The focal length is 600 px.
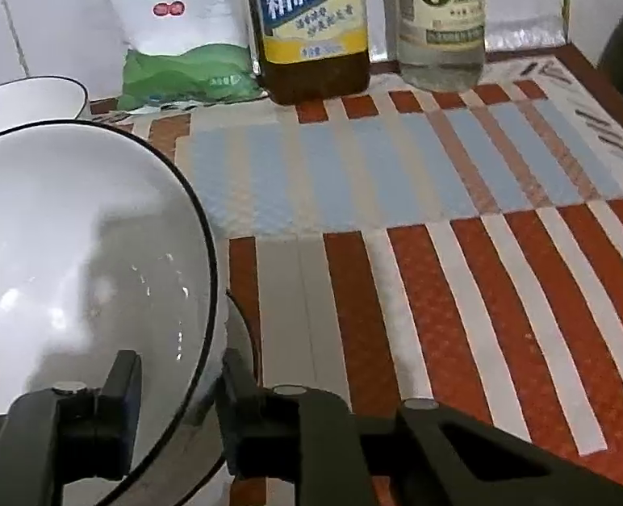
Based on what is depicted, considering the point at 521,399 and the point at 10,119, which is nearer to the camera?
the point at 521,399

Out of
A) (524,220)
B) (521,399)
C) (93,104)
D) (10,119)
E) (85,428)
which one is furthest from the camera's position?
(93,104)

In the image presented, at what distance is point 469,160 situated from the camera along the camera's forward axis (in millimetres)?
348

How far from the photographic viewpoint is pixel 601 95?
1.310 feet

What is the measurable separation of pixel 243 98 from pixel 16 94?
0.156 meters

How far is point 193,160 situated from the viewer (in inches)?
14.23

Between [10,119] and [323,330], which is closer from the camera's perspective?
[323,330]

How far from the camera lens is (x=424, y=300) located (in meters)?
0.268

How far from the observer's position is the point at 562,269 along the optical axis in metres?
0.276

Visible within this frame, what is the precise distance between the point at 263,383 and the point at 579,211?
19.5 centimetres

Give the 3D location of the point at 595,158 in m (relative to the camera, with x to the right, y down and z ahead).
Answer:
(0.180, -0.055, 0.342)

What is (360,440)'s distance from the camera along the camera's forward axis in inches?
3.31

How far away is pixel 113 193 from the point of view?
0.520 ft

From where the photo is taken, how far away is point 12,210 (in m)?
0.162

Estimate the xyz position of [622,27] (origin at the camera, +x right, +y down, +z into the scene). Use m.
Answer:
(0.287, -0.189, 0.457)

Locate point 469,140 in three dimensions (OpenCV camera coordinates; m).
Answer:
(0.100, -0.067, 0.362)

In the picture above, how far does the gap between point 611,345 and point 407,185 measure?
144mm

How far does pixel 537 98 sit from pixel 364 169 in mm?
154

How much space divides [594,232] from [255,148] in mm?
206

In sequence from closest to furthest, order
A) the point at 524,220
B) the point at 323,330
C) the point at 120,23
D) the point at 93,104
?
1. the point at 323,330
2. the point at 524,220
3. the point at 120,23
4. the point at 93,104

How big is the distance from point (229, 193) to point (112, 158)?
18.2 cm

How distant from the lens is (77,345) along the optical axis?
0.172 metres

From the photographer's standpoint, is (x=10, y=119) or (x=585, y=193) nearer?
(x=585, y=193)
